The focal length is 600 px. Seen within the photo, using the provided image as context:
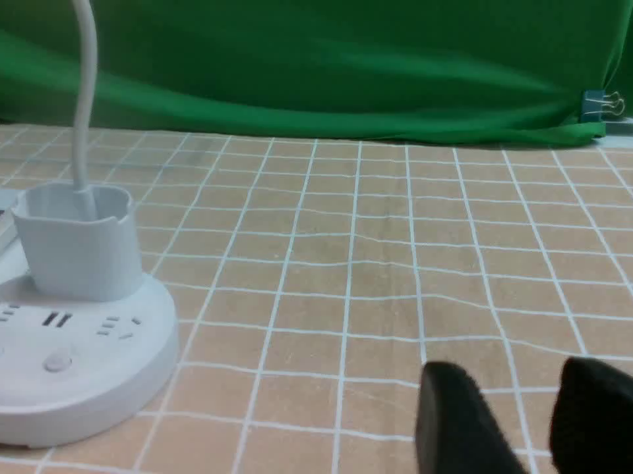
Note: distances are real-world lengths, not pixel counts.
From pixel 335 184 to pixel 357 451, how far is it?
29.8 cm

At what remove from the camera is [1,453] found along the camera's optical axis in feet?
0.989

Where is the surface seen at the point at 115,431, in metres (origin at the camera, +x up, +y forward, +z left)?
(-0.104, 0.315, 0.107)

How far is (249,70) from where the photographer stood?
630 millimetres

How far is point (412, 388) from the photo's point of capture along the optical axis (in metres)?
0.344

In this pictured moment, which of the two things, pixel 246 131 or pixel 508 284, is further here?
pixel 246 131

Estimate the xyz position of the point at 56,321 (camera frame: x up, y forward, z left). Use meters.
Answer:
(-0.050, 0.345, 0.152)

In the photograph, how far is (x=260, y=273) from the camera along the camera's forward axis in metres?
0.440

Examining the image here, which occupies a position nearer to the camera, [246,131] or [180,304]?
[180,304]

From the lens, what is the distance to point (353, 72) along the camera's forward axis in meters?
0.616

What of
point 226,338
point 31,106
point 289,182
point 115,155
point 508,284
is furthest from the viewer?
point 31,106

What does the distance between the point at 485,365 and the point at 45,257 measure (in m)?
0.270

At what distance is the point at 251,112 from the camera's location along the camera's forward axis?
25.68 inches

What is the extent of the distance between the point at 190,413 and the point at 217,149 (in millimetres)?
358

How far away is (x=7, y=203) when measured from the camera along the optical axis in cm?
49.7

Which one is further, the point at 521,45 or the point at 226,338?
the point at 521,45

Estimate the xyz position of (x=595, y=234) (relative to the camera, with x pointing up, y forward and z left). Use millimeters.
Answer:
(2, 484, -219)

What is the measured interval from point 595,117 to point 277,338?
43.2 cm

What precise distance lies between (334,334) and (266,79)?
34.4cm

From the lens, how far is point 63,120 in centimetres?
67.9

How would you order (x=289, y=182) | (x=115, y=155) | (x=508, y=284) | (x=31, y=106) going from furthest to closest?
(x=31, y=106), (x=115, y=155), (x=289, y=182), (x=508, y=284)

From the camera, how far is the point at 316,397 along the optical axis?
1.105ft

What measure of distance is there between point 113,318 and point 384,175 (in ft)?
1.016
